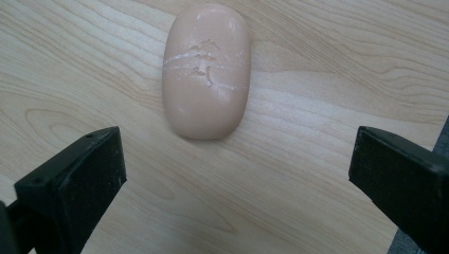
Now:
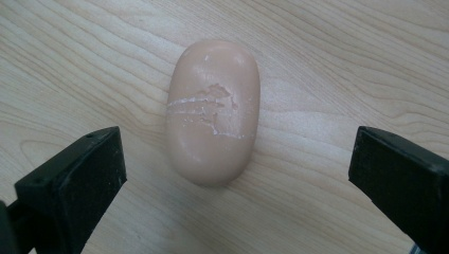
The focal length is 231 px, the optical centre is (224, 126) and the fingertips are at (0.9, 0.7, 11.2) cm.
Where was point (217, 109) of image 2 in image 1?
[210, 62]
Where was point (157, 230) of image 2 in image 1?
[157, 191]
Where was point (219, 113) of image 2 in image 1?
[212, 66]
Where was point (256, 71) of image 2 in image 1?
[246, 29]
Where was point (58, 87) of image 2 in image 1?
[61, 58]
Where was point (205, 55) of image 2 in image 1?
[197, 14]
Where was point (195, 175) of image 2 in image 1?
[191, 128]
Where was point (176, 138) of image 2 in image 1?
[172, 92]
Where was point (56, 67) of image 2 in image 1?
[59, 40]
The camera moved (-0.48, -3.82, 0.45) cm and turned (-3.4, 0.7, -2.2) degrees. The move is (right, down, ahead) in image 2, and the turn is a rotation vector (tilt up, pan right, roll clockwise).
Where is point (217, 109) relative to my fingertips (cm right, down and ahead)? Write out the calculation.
Same point in image 1: (210, 62)
Lens distortion: small
Without the rotation = (210, 62) rotated by (3.4, -0.7, 2.2) degrees = (210, 46)
Parallax in y = 46 − 109 = -63 px
Pixels from centre = 46 − 126 = -80 px
Depth = (focal length × move down − pixels from centre × move ahead) / parallax = (231 × (-3.82) − (-80) × 0.45) / (-63) = (-882.42 − (-36)) / (-63) = -846.42 / (-63) = 13.4 cm
Right of the camera = (x − centre x) × depth / focal length = (217 − 224) × 13.4 / 231 = -0.4 cm
Down from the camera = (y − centre y) × depth / focal length = (109 − 126) × 13.4 / 231 = -1.0 cm
From the fingertips = (right, down, depth) − fingertips = (-0.4, -1.0, 13.4) − (0.9, 0.7, 11.2) = (-1.3, -1.7, 2.2) cm
Would the fingertips close on that exact spot? no
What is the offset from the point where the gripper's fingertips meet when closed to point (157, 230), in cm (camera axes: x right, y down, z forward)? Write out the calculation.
Same point in image 1: (157, 191)
Lens distortion: small
Without the rotation = (157, 191) rotated by (3.4, -0.7, 2.2) degrees = (153, 174)
Parallax in y = 174 − 230 = -56 px
Pixels from centre = 174 − 126 = 48 px
Depth = (focal length × move down − pixels from centre × move ahead) / parallax = (231 × (-3.82) − 48 × 0.45) / (-56) = (-882.42 − 21.6) / (-56) = -904.02 / (-56) = 16.1 cm
Right of the camera = (x − centre x) × depth / focal length = (157 − 224) × 16.1 / 231 = -4.7 cm
Down from the camera = (y − centre y) × depth / focal length = (230 − 126) × 16.1 / 231 = 7.2 cm
From the fingertips = (right, down, depth) − fingertips = (-4.7, 7.2, 16.1) − (0.9, 0.7, 11.2) = (-5.6, 6.5, 4.9) cm
Would the fingertips close on that exact spot? no
